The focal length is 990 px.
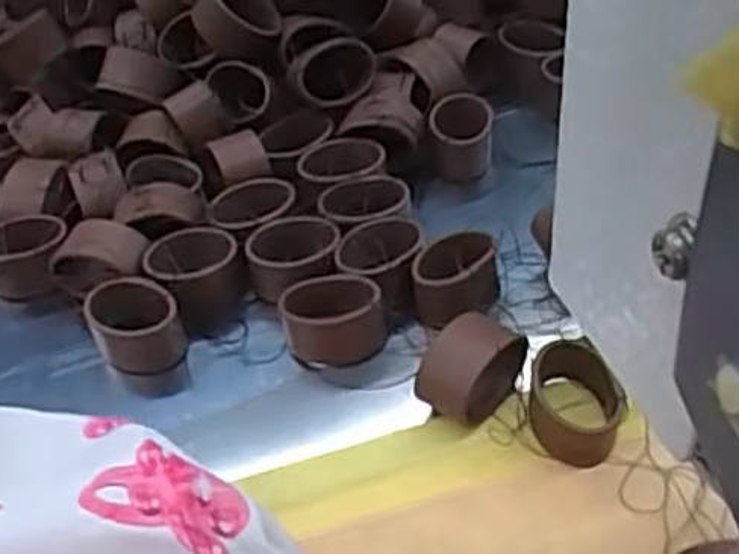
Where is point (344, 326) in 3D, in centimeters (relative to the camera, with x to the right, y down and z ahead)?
(-0.8, 1.5, 30.5)

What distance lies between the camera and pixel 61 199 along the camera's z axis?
0.36m

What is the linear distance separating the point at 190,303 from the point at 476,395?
0.10 m

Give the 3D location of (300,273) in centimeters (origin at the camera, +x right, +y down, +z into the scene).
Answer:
(-2.2, -0.1, 32.1)

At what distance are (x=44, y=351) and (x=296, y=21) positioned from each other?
0.533 ft

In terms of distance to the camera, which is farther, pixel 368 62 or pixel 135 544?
pixel 368 62

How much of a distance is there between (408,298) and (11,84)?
0.653 feet

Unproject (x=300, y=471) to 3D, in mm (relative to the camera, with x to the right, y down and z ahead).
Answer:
(-20, 55, 282)

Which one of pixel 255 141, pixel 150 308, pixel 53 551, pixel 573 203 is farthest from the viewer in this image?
pixel 255 141

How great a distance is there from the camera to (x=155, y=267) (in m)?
0.33

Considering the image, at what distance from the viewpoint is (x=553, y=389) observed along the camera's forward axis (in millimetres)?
298

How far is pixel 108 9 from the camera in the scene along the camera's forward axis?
41.4 centimetres

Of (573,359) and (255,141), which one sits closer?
(573,359)

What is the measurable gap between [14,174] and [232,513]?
21.3cm

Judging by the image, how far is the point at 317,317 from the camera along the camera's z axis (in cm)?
30.7

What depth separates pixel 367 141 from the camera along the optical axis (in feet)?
1.20

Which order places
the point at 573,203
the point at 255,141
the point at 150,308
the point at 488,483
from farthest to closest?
the point at 255,141, the point at 150,308, the point at 488,483, the point at 573,203

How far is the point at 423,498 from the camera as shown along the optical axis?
275 millimetres

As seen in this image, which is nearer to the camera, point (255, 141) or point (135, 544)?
point (135, 544)

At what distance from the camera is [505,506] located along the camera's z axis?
10.74 inches

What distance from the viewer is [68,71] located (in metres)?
0.40

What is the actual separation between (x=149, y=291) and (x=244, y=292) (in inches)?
1.23

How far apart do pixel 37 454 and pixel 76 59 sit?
8.68 inches
